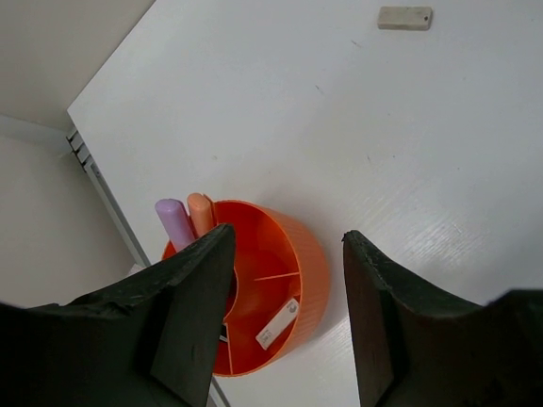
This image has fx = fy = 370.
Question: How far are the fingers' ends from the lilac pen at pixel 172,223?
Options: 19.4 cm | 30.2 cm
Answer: 19.4 cm

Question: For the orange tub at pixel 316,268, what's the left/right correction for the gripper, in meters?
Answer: 0.018 m to the right

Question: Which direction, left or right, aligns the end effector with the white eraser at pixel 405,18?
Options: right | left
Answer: right

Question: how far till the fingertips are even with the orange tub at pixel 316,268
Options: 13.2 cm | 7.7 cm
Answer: 7.7 cm

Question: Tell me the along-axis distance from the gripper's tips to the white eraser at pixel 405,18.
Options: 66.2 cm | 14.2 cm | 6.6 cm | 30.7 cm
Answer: 30.7 cm

